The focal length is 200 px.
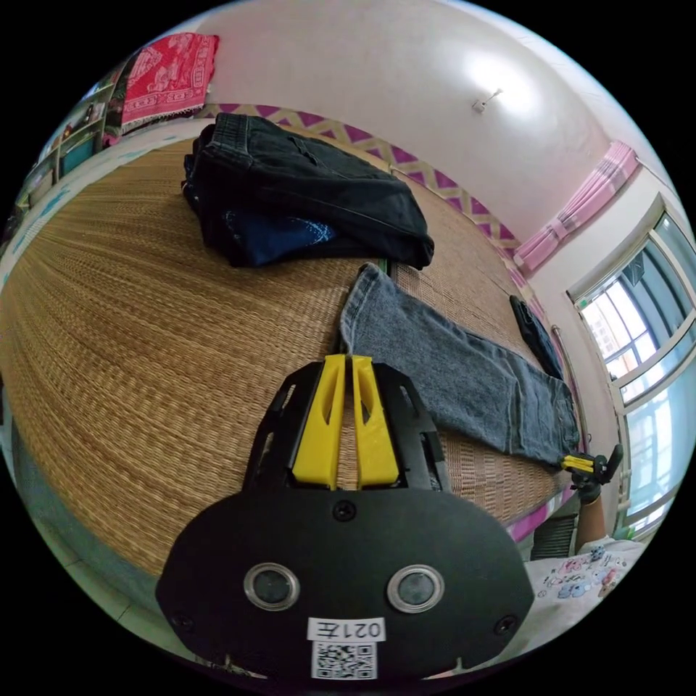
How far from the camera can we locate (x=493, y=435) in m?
0.30

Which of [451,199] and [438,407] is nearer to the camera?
[438,407]

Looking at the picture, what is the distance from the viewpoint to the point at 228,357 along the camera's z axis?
180 mm

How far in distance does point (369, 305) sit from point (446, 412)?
190 millimetres

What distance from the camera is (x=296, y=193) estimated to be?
188mm

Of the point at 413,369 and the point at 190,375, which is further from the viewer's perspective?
the point at 413,369

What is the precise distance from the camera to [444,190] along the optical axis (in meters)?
1.36

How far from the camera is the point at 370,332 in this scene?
27.0 cm

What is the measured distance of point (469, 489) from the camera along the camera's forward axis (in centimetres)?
24.0

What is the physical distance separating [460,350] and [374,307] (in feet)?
0.64

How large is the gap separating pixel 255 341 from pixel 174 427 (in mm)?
116

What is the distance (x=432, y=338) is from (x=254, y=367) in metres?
0.28

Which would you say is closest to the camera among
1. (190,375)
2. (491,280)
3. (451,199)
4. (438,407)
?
(190,375)

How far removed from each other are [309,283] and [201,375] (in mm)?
177

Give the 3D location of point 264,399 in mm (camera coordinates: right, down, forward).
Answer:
(-81, 41, 179)

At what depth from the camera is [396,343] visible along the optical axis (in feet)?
0.94

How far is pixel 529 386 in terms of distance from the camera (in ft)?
1.49

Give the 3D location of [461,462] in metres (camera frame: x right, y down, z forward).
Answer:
(0.163, 0.160, 0.254)

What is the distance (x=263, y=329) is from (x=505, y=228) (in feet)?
7.90

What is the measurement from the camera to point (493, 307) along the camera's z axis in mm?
573

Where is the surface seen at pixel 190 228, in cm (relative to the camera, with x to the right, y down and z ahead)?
(-25.1, -19.6, 22.1)

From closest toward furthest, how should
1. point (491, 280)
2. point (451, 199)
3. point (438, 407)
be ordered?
point (438, 407)
point (491, 280)
point (451, 199)

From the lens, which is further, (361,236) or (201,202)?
(361,236)
